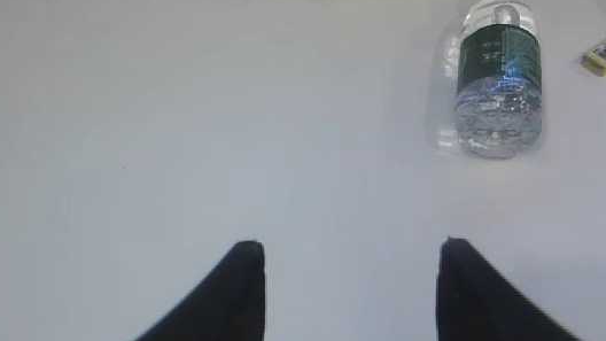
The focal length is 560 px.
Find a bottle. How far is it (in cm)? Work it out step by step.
Position in the image: (498, 75)
Endpoints: (459, 63), (540, 63)
Apparent size = 540 - 459 = 81 px
Physical size ≈ 5.5 cm
Depth = focal length × physical size / apparent size = 560 × 5.5 / 81 = 38.0 cm
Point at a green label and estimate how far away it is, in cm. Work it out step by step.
Position in the image: (506, 49)
Endpoints: (461, 59), (540, 57)
Apparent size = √((540 - 461)² + (59 - 57)²) = 79 px
Physical size ≈ 5.5 cm
Depth = focal length × physical size / apparent size = 560 × 5.5 / 79 = 39.0 cm
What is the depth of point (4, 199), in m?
0.414
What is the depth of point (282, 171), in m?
0.416
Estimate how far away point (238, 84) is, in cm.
47.4
